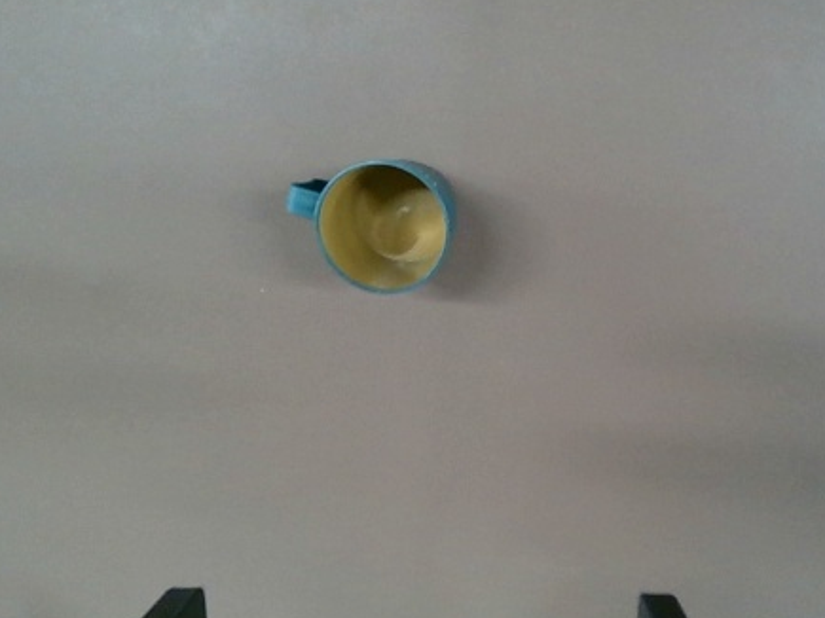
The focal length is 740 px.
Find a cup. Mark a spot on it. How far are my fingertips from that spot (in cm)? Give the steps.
Where the fingertips would meet: pixel (428, 609), depth ≈ 16.4 cm
Cup: pixel (382, 215), depth ≈ 53.5 cm
Forward = object depth - fingertip depth = 53.5 - 16.4 = 37.1 cm
Right of the fingertips ≈ -5.8 cm
Down from the fingertips ≈ -15.2 cm
Straight-line distance = √(forward² + right² + down²) = √(37.1² + (-5.8)² + (-15.2)²) = 40.5 cm
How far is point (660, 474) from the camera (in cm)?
58.3
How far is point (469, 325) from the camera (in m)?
0.559
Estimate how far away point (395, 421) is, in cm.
58.4
